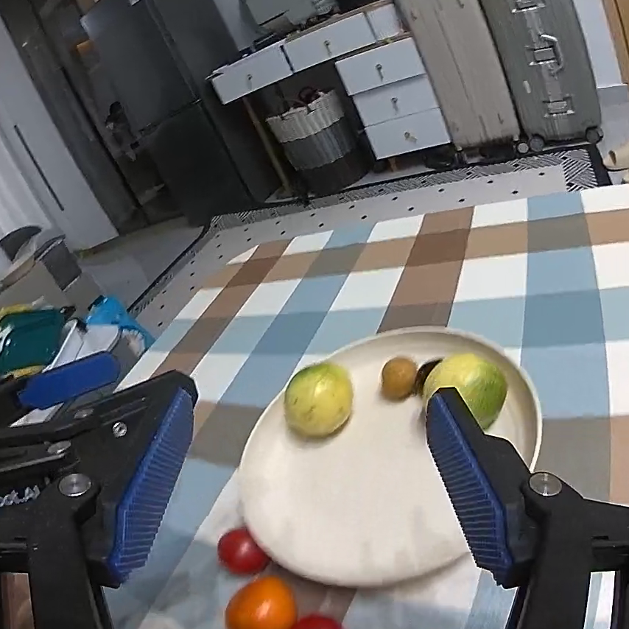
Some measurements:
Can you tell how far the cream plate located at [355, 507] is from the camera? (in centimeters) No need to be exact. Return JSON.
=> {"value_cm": 26}
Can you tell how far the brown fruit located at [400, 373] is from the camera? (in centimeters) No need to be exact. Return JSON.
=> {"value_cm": 31}
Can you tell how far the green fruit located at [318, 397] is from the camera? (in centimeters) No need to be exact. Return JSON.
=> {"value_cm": 30}
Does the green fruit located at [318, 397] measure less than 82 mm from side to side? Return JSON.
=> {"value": true}
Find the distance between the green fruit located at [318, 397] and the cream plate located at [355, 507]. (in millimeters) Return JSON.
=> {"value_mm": 78}
